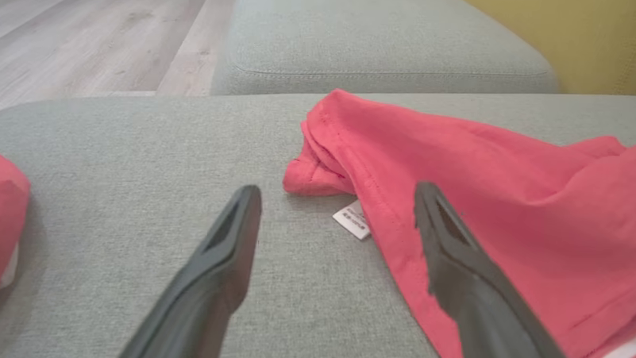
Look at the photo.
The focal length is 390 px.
Give me the depth of the floor at <25, 27>. [m] Answer: 1.659 metres
Where along the depth axis is point <287, 299>, counting from the camera (m)? Answer: 0.200 metres
Need to know how much deeper point <194, 21> is than point <77, 248>. [m] Answer: 1.568 metres
For my depth test, please say which of point <444, 155> and point <487, 276> is the farther object. Answer: point <444, 155>
